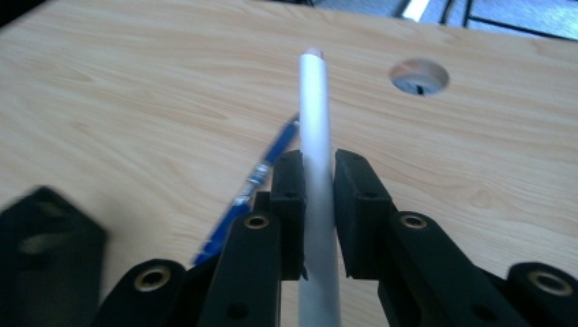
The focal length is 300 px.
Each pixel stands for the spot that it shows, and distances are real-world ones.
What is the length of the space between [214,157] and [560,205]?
0.775 feet

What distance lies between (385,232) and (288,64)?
0.250m

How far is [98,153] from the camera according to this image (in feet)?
0.842

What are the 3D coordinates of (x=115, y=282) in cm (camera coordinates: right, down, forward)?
(-11.1, 7.7, 18.8)

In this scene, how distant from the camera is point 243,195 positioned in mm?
204

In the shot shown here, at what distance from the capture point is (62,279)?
0.168m

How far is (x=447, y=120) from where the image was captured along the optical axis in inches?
9.05

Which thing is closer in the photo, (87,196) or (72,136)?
(87,196)

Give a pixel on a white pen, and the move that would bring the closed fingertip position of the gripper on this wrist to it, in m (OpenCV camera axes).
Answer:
(315, 170), offset (0.001, -0.004, -0.006)

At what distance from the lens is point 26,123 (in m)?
0.294

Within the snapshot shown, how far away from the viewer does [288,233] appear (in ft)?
0.256

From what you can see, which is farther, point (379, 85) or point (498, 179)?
point (379, 85)

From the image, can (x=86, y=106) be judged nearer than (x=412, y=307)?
No

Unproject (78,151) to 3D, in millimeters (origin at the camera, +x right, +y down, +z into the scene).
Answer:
(-186, -10, 261)

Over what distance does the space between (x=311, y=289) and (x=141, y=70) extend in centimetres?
31.8

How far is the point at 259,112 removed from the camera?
0.854 ft

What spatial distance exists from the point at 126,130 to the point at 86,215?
103 mm

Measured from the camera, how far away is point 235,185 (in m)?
0.219
